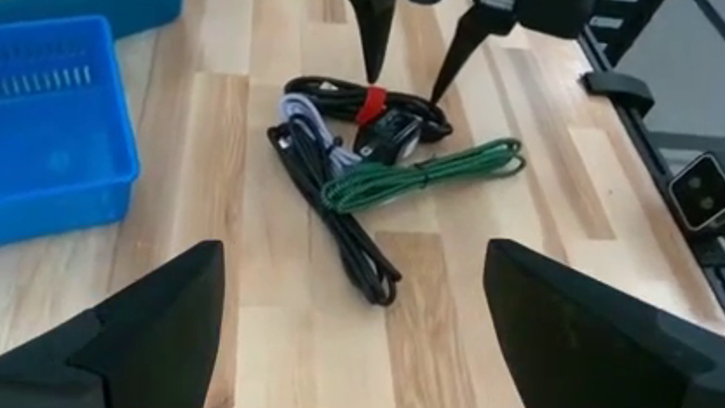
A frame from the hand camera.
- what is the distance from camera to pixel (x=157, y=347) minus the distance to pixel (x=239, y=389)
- about -23.3 cm
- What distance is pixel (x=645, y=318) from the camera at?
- about 7.7 cm
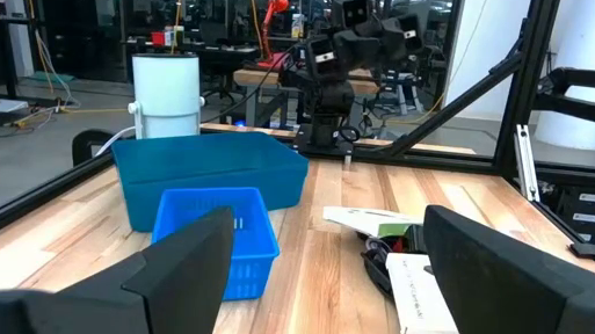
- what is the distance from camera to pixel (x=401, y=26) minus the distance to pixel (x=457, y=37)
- about -335.0 cm
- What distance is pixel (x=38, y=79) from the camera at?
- about 459.4 cm
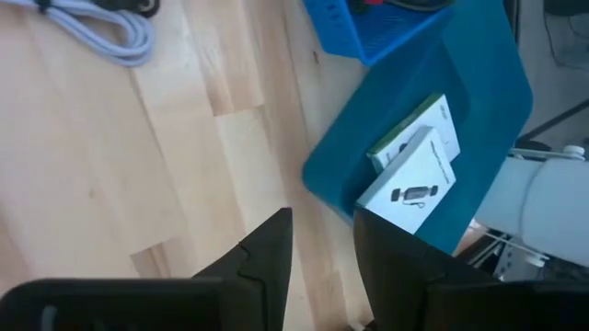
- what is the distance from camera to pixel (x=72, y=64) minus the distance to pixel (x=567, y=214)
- about -10.4 cm
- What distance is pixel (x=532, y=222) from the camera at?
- about 30.8 cm
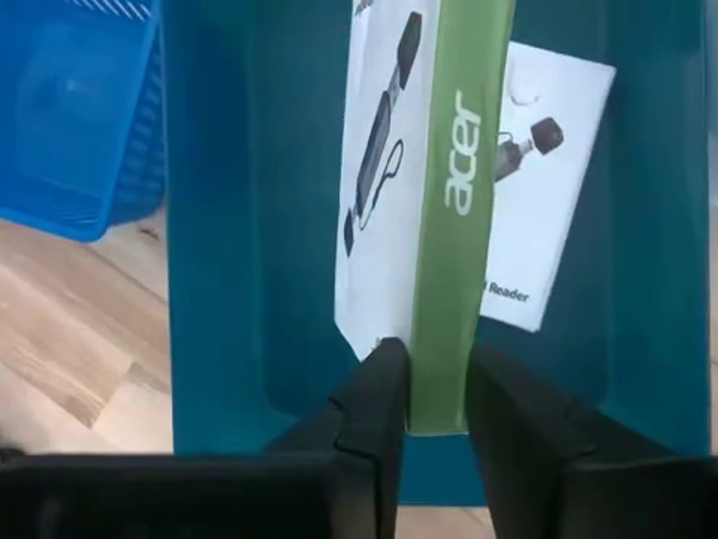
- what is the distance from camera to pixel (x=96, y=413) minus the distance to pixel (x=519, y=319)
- about 5.2 cm
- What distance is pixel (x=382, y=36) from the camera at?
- about 11.9 cm
